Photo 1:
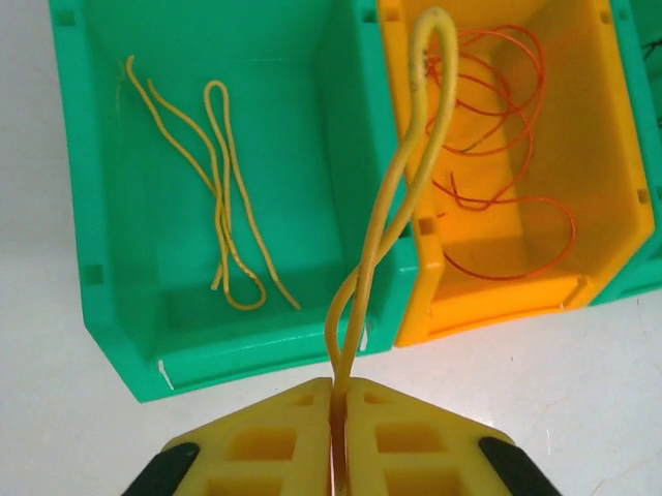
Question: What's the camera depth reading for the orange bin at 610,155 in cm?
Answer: about 19.6 centimetres

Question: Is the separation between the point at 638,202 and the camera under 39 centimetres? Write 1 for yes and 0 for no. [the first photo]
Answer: 1

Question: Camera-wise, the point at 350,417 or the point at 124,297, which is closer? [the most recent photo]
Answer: the point at 350,417

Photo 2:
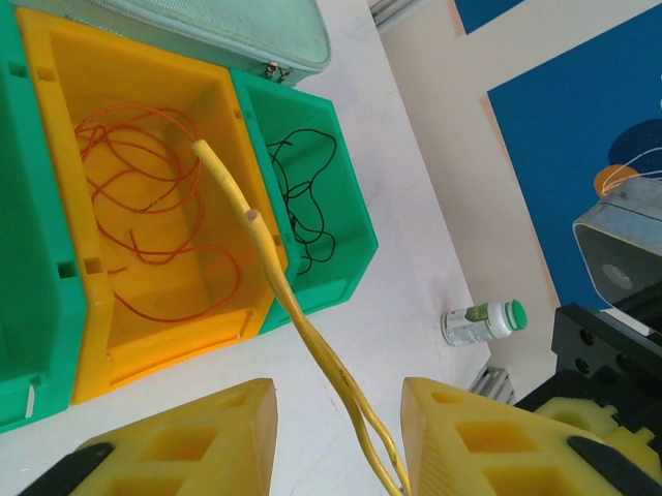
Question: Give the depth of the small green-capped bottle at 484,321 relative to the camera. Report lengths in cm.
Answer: about 54.9 centimetres

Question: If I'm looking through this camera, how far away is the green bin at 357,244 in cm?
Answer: about 36.5 centimetres

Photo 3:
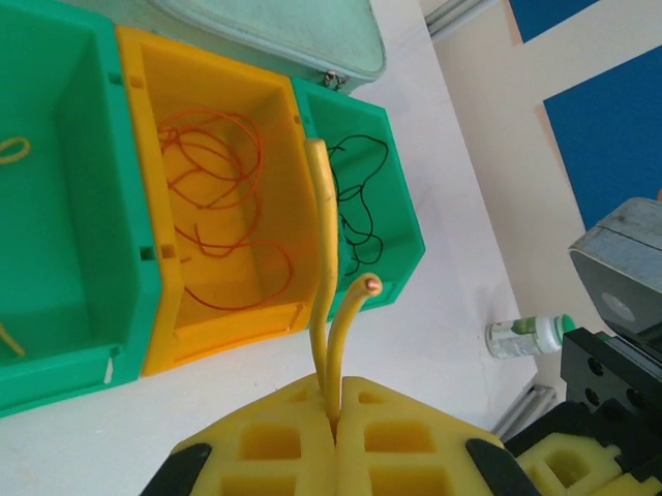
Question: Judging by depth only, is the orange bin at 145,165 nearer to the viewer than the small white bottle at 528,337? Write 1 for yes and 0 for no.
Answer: 1

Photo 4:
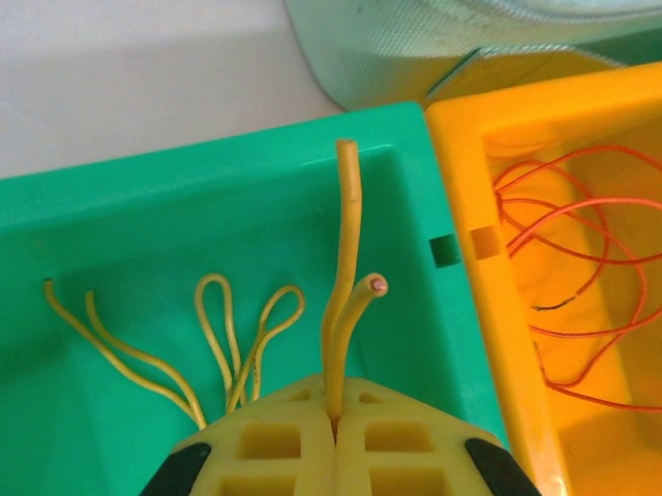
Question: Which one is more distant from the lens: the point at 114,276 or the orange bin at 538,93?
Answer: the point at 114,276

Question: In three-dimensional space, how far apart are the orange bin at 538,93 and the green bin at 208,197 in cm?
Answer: about 8.3 centimetres

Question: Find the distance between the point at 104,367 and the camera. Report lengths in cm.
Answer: about 13.9 centimetres

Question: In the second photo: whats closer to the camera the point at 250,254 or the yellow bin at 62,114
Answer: the yellow bin at 62,114

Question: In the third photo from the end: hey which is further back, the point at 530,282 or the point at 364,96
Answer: the point at 530,282

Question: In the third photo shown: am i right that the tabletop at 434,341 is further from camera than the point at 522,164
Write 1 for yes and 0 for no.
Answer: 0

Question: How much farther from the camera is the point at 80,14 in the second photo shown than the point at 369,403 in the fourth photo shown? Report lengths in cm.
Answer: 13.7 centimetres

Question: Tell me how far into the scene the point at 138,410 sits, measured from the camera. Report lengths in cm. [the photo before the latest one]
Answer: about 23.5 centimetres

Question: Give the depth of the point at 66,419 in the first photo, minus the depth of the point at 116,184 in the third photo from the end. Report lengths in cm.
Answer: -7.2 centimetres

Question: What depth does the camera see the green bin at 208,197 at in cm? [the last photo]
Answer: about 8.8 centimetres

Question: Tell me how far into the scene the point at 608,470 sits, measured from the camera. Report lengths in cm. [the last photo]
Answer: about 18.3 centimetres

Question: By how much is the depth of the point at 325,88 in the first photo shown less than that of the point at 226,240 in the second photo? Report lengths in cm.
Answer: 6.5 centimetres

